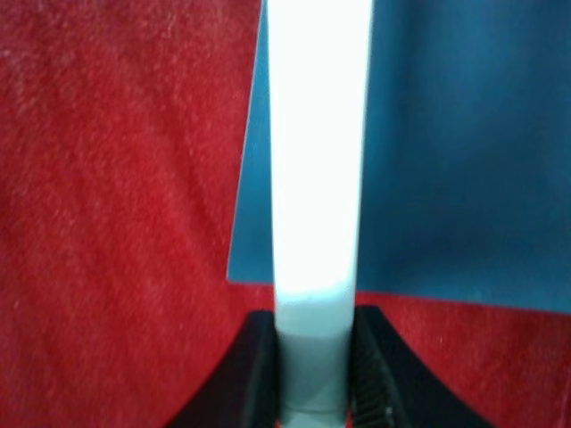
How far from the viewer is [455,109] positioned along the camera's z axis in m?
0.188

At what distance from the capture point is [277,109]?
0.300ft

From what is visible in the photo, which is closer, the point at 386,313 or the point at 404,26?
the point at 404,26

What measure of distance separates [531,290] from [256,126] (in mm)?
129

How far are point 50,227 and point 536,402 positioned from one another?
234 millimetres

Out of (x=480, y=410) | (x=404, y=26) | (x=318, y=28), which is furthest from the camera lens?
(x=480, y=410)

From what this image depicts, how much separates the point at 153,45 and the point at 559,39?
0.138 m

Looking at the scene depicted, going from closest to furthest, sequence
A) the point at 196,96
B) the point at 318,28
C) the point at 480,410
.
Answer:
the point at 318,28 < the point at 196,96 < the point at 480,410

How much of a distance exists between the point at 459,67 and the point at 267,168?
7.3cm

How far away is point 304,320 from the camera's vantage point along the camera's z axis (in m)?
0.103

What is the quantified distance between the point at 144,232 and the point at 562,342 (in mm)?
192

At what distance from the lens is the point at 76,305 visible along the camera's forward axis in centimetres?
23.1

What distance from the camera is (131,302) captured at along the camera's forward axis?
0.760 feet

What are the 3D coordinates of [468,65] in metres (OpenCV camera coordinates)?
(0.061, -0.048, 0.183)

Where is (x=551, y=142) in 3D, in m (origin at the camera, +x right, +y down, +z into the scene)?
(0.095, -0.024, 0.196)

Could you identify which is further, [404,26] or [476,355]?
[476,355]

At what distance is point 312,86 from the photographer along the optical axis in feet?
0.290

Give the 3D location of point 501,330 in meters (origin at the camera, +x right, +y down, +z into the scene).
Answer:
(0.097, 0.054, 0.245)

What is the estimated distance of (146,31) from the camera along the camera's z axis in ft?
0.625

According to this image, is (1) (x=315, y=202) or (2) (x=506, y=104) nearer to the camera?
(1) (x=315, y=202)

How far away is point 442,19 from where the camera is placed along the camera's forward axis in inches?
6.93

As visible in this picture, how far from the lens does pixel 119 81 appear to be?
7.74 inches

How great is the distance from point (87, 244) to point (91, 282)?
1.7 cm
